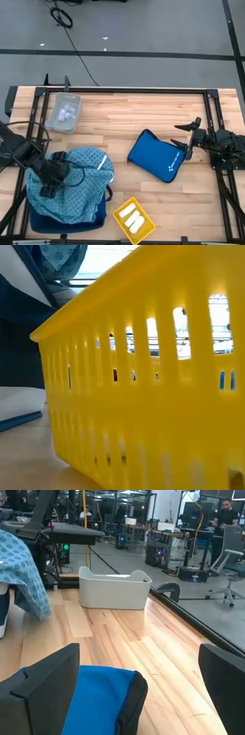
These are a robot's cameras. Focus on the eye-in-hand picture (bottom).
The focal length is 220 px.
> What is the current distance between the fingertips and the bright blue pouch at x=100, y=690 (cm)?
Something like 13.6 cm.
